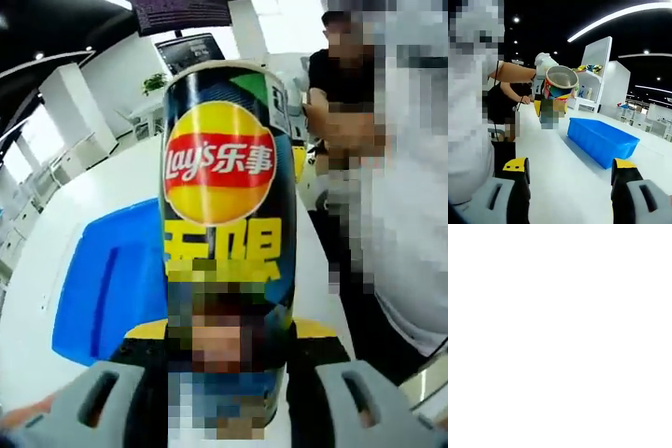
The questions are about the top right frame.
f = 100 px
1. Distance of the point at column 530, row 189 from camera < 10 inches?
yes
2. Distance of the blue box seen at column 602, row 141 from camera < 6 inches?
no
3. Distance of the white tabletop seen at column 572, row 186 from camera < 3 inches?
no
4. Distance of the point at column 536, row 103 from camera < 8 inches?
no
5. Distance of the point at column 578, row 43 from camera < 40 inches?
no
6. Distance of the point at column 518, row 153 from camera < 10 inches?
yes
